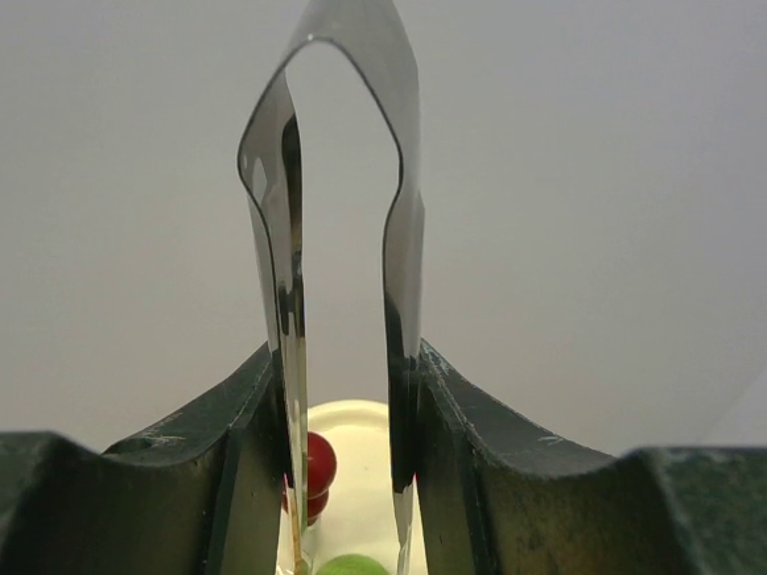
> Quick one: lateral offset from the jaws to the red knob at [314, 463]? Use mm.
left 16
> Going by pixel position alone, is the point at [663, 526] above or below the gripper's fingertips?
below
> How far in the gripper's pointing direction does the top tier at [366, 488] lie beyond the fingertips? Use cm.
2.0
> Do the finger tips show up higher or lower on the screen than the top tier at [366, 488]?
higher
